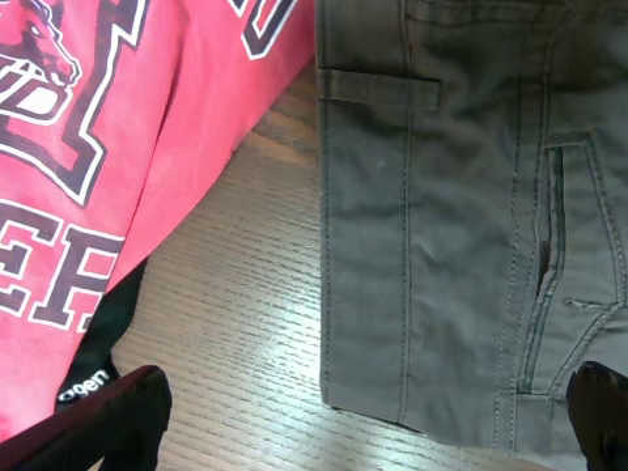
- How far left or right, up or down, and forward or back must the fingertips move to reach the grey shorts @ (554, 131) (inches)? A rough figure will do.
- 3 in to the right, then 1 in up, then 5 in forward
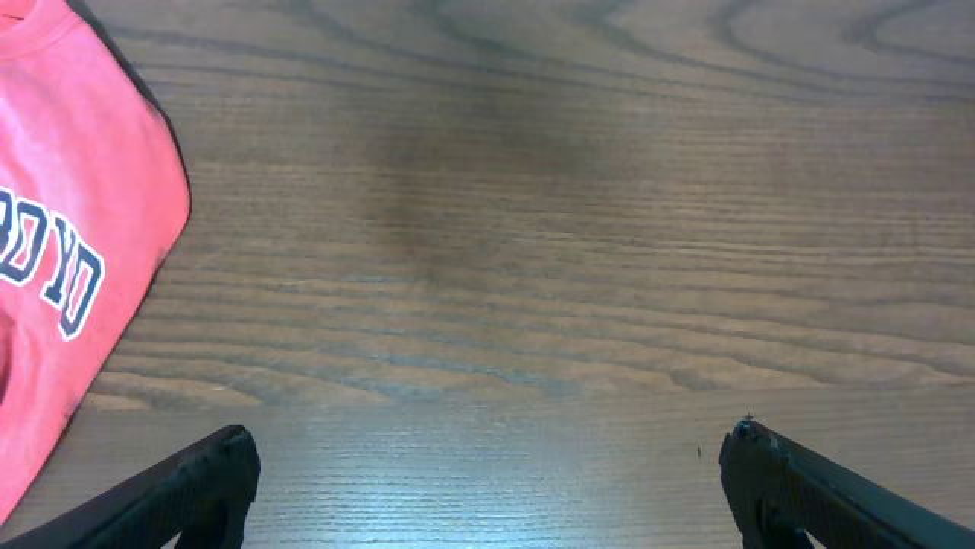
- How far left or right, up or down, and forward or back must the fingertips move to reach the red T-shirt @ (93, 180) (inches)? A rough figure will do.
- 9 in to the left, then 0 in up, then 8 in forward
